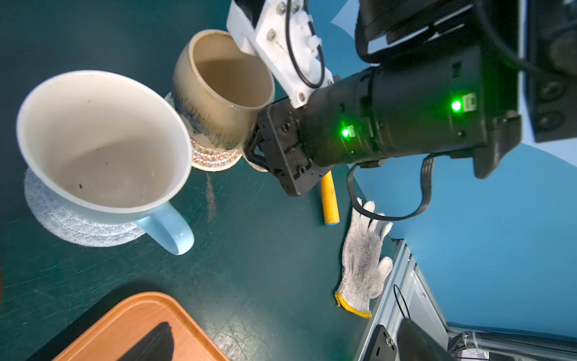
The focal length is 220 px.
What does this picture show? A black robot arm reaches over a dark green table holding two mugs on coasters, with part of an orange tray, a yellow cylindrical object and a work glove also in view.
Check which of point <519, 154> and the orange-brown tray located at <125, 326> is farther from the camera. point <519, 154>
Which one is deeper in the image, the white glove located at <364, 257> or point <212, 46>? I'd go with the white glove located at <364, 257>.
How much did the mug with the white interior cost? I can't tell from the photo what the mug cost.
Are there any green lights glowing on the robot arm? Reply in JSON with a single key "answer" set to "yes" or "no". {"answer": "yes"}
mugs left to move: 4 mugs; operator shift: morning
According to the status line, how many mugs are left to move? 4 mugs
